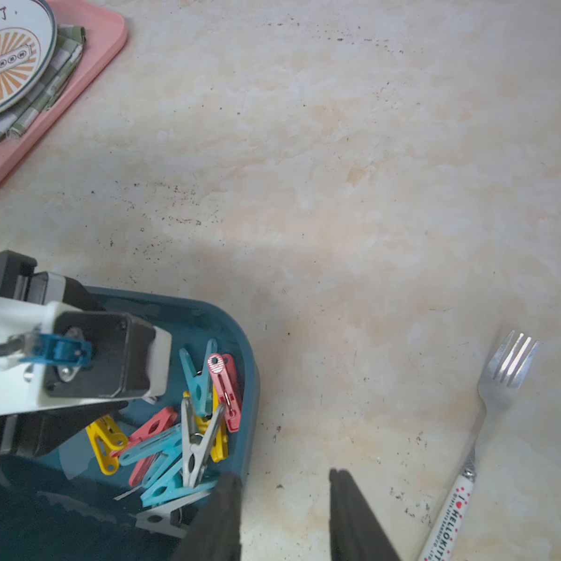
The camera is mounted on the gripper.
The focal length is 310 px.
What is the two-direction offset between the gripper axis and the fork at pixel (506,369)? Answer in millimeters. Go 151 millimeters right and 53 millimeters down.
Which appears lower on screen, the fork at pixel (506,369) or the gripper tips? The gripper tips are lower in the frame.
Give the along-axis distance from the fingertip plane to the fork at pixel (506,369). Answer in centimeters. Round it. 11 centimeters.
